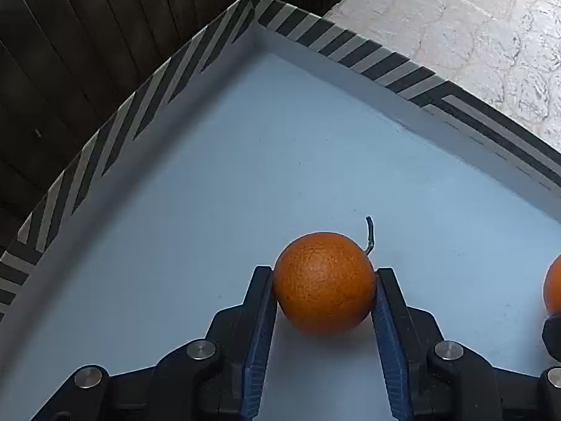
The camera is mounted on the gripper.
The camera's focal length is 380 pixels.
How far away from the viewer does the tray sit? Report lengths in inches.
Around 5.8 in

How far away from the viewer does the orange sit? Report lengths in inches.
Around 4.0 in

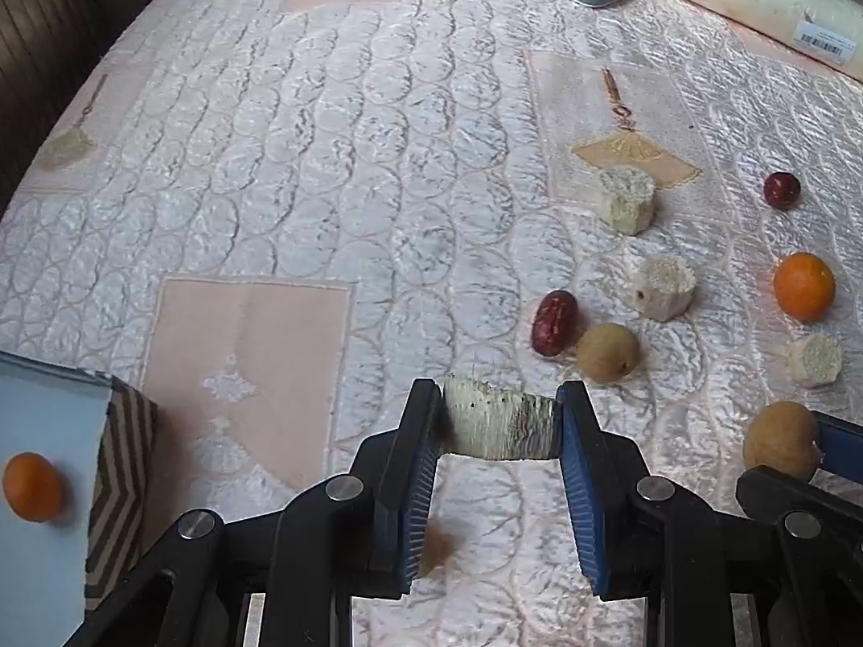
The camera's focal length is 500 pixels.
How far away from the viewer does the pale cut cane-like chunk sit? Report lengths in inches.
Around 4.1 in

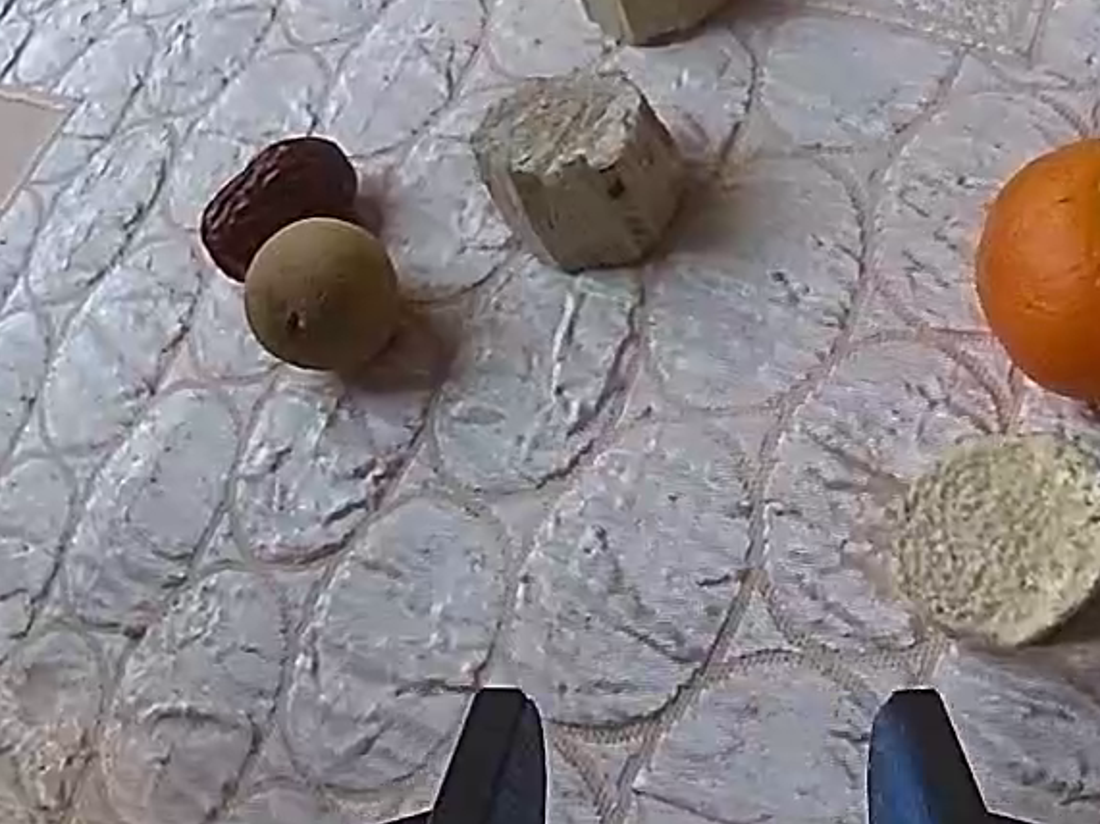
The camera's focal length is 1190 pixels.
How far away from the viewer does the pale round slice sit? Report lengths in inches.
Around 5.3 in

